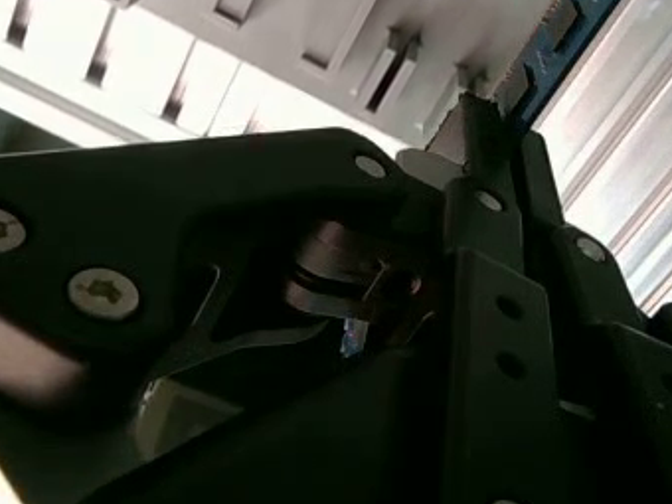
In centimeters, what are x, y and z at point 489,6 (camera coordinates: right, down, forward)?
(6.9, -11.0, 34.2)

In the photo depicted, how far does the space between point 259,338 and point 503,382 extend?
37 millimetres

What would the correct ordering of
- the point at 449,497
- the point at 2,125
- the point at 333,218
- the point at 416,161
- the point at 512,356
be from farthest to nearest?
the point at 2,125, the point at 416,161, the point at 333,218, the point at 512,356, the point at 449,497

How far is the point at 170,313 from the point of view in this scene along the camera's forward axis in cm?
8.1

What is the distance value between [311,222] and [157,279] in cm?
3.1

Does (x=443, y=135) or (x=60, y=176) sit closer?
(x=60, y=176)

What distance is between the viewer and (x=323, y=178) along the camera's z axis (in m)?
0.110

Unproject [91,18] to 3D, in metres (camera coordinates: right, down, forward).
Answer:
(-0.114, -0.110, 0.380)

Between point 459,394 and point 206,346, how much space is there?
1.38 inches

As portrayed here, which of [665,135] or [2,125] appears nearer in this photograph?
[665,135]

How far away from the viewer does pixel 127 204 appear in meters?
0.091

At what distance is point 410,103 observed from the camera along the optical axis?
374 mm

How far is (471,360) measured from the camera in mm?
85

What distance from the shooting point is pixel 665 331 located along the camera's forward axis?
0.391 ft

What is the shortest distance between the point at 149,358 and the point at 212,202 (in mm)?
26

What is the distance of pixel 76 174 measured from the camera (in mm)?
92

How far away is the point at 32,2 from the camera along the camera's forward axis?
38.2cm

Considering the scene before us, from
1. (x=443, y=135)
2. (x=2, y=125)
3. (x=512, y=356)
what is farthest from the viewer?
(x=2, y=125)

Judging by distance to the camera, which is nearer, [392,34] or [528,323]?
[528,323]

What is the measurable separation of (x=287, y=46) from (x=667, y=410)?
1.007 ft

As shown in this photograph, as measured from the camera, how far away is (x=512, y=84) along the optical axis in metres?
0.159

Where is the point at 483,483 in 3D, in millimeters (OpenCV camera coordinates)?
(13, 21, 71)

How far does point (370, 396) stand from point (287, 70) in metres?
0.308
